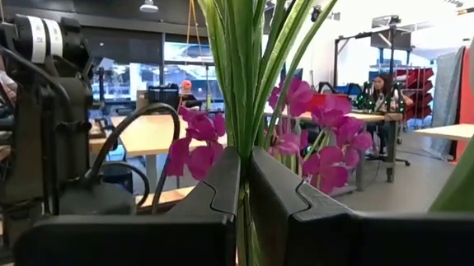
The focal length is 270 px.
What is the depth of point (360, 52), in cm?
382.1
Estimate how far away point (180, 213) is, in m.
0.06
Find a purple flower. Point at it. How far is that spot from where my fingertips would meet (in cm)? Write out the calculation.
Where the fingertips would meet: at (248, 160), depth ≈ 10.9 cm
Purple flower: at (206, 129), depth ≈ 18.1 cm
Ahead = object depth − fingertip depth = 18.1 − 10.9 = 7.2 cm
Right of the fingertips ≈ -2.1 cm
Down from the fingertips ≈ -0.9 cm
Straight-line distance = √(ahead² + right² + down²) = √(7.2² + (-2.1)² + (-0.9)²) = 7.6 cm
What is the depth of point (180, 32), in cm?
474.9
